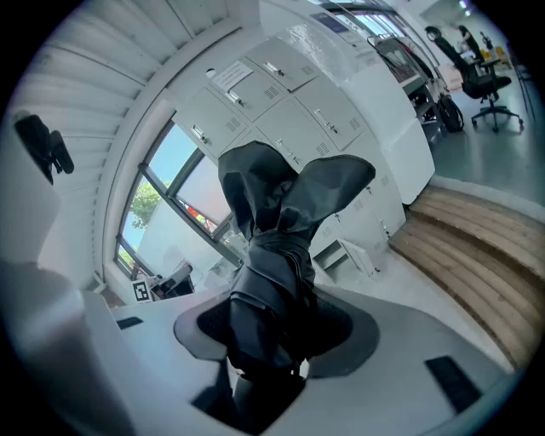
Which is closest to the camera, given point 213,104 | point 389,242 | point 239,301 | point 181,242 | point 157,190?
point 239,301

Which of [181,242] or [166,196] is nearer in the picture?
[166,196]

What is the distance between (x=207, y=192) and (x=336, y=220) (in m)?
1.636

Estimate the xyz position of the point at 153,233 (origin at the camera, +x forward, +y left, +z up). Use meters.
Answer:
(1.684, 2.000, -0.280)

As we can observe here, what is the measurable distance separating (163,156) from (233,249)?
1788 millimetres

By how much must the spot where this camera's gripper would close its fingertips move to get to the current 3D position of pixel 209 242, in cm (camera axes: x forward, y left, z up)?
(160.3, 89.4, -30.8)

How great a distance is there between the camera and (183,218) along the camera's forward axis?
62.24 inches

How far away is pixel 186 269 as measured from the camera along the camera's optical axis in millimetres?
316

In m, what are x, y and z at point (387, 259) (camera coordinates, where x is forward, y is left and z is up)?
(0.959, -1.110, -0.408)

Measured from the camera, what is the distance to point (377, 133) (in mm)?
710

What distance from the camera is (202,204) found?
1.717 metres

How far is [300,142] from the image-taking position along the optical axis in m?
0.741

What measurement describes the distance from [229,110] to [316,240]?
3.614 feet

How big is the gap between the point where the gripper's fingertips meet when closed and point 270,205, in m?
0.063

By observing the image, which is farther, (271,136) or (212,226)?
(212,226)

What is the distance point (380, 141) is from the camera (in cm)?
73.0

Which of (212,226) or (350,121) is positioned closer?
(350,121)

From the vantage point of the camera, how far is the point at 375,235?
95.9 cm

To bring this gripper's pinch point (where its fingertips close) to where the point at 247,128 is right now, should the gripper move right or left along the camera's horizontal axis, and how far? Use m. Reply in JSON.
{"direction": "left", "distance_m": 0.153}

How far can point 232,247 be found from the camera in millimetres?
1939

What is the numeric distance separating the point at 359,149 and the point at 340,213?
1.621ft

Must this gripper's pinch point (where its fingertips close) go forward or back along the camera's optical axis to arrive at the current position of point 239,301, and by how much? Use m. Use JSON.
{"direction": "back", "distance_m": 0.031}

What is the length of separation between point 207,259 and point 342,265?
1.859 m

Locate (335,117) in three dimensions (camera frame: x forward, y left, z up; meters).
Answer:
(0.687, -0.425, 0.670)

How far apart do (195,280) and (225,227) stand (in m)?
0.785

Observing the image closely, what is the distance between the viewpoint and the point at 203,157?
1.486 metres

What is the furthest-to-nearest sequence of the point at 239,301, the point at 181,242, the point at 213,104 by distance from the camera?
1. the point at 181,242
2. the point at 213,104
3. the point at 239,301
